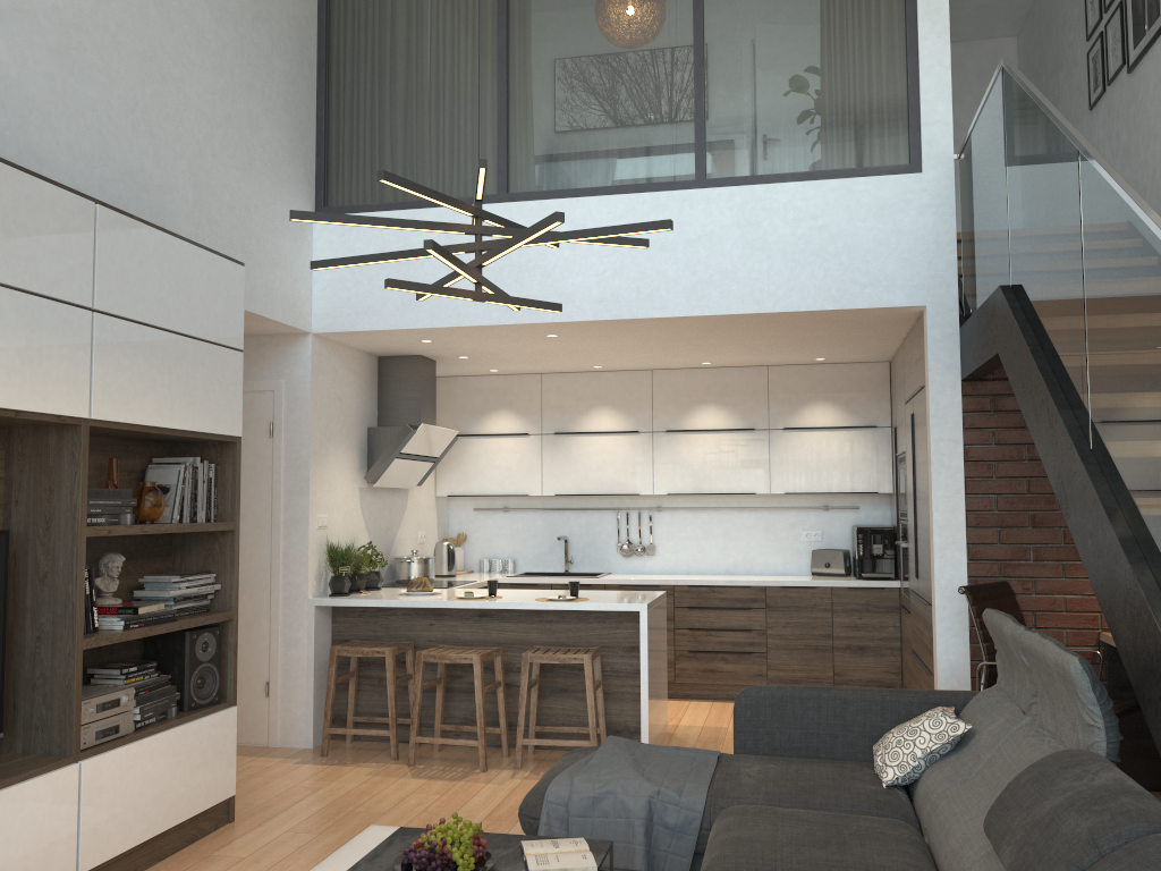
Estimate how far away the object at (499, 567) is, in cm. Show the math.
Edge pixels: (479, 567), (515, 566)
Real span: about 28.4 cm
Span in pixels = sqrt((515 - 479)^2 + (567 - 566)^2) = 36 px
Focal length: about 1010 px
Distance from the camera = focal length * real span / span in pixels = 1010 * 28.4 / 36 = 796.8 cm
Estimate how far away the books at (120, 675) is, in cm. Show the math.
Edge pixels: (89, 679), (159, 673)
Real span: about 28.1 cm
Span in pixels = sqrt((159 - 89)^2 + (679 - 673)^2) = 70 px
Distance from the camera = focal length * real span / span in pixels = 1010 * 28.1 / 70 = 405.4 cm
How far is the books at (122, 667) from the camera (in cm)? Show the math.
Edge pixels: (87, 671), (156, 666)
Real span: about 27.7 cm
Span in pixels = sqrt((156 - 87)^2 + (671 - 666)^2) = 69 px
Distance from the camera = focal length * real span / span in pixels = 1010 * 27.7 / 69 = 405.5 cm
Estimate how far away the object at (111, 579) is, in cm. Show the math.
Edge pixels: (110, 552), (107, 605)
Real span: about 21.4 cm
Span in pixels = sqrt((110 - 107)^2 + (605 - 552)^2) = 53 px
Distance from the camera = focal length * real span / span in pixels = 1010 * 21.4 / 53 = 407.8 cm
